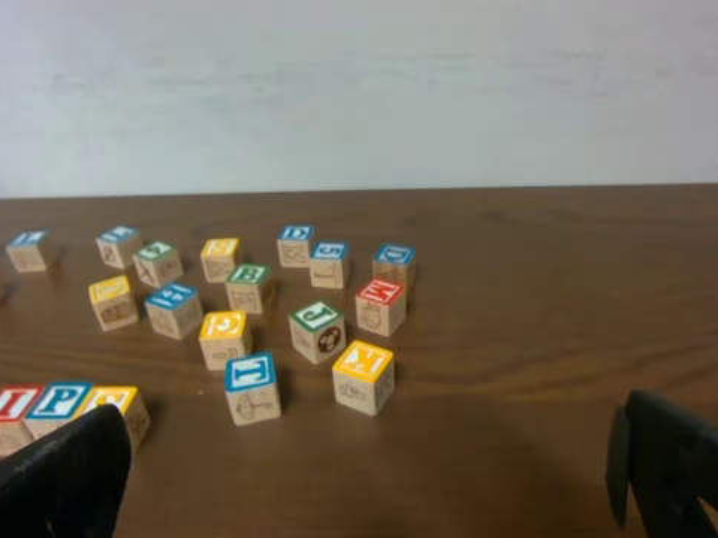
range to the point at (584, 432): 29.0 centimeters
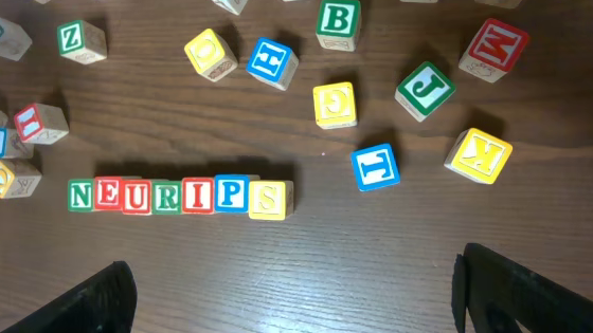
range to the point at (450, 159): 25.3 centimeters
